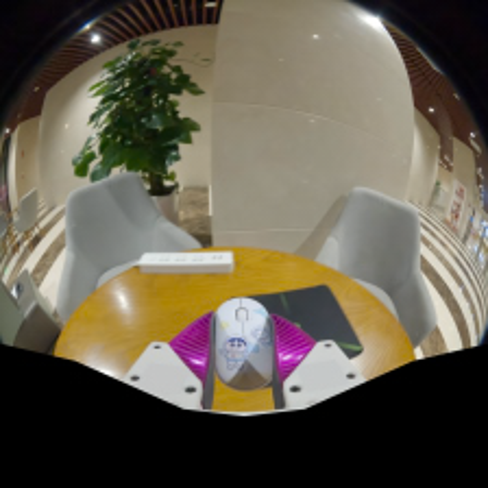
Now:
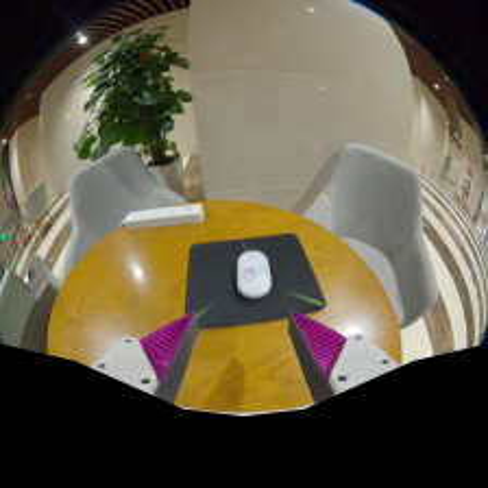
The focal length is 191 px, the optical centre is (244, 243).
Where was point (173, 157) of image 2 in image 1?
[171, 188]
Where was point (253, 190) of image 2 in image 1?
[261, 232]
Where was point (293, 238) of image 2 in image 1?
[325, 290]
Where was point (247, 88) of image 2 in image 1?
[266, 125]
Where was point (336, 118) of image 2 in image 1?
[345, 161]
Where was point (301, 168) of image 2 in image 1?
[309, 211]
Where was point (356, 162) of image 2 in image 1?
[362, 205]
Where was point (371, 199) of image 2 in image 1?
[374, 240]
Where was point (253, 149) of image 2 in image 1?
[266, 190]
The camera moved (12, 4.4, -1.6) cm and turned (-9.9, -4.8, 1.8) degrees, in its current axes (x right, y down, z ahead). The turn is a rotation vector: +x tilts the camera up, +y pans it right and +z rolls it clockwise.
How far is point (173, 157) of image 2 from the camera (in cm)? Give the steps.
In image 1: (171, 188)
Lens distortion: too large to triangulate
Estimated depth ≈ 159.6 cm
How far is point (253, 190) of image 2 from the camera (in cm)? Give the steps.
In image 1: (261, 232)
Lens distortion: small
With the camera's turn undone = (261, 232) rotated by (9.9, 4.8, -1.8) degrees = (277, 197)
Parallax in x = 277 - 253 = 24 px
Pixels from centre = 277 - 244 = 33 px
Depth = (focal length * move right - pixels from centre * move ahead) / parallax = (191 * 12 - 33 * (-1.6)) / 24 = (2292 - (-52.8)) / 24 = 2344.8 / 24 = 97.7 cm
